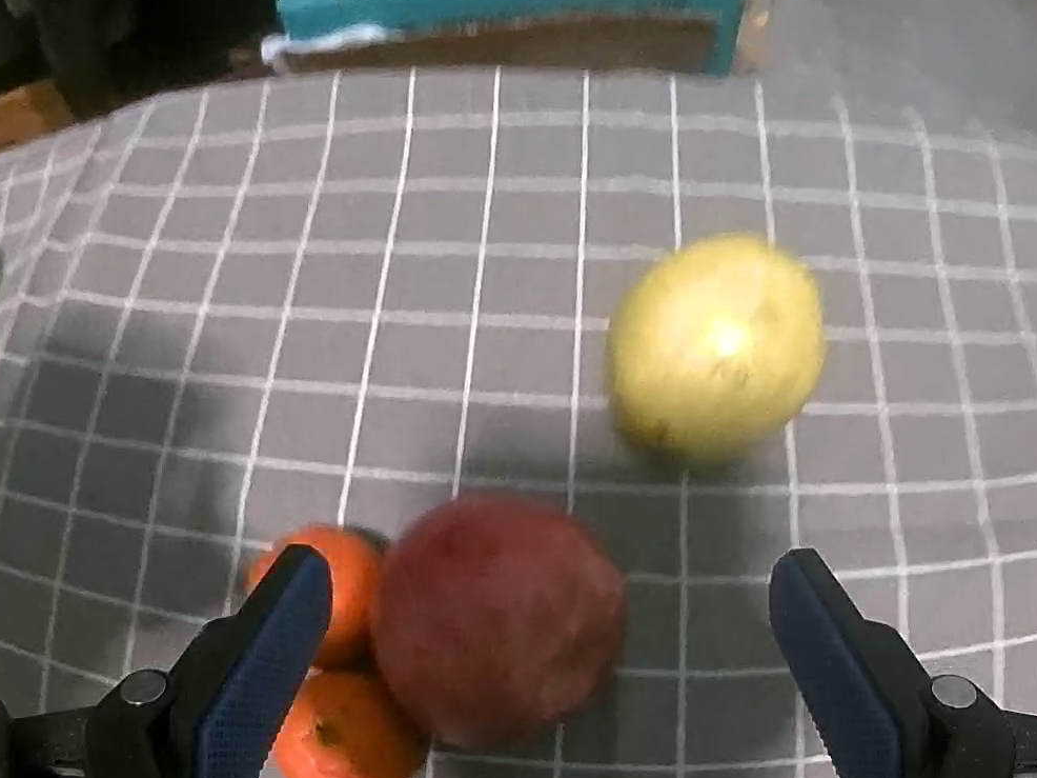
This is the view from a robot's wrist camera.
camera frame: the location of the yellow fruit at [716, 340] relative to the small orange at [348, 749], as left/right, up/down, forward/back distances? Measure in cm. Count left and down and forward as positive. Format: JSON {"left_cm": -10.4, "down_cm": -11.3, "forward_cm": 3.1}
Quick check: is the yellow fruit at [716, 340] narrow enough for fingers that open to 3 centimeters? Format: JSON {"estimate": false}
